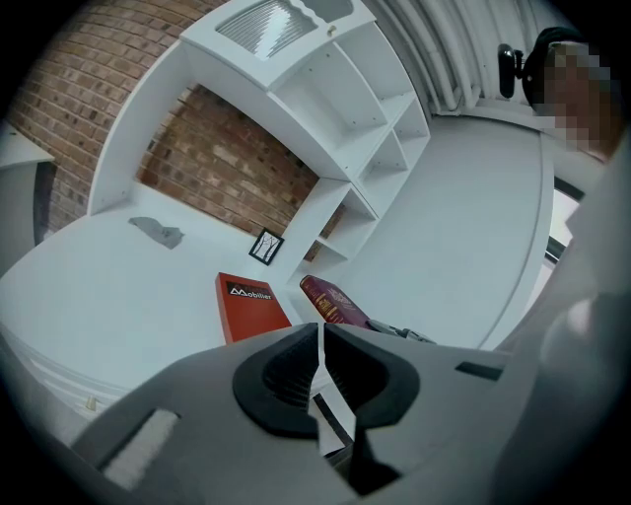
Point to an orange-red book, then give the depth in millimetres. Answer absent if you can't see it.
x=252, y=306, 351 mm
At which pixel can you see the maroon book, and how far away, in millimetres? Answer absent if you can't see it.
x=333, y=302, 381 mm
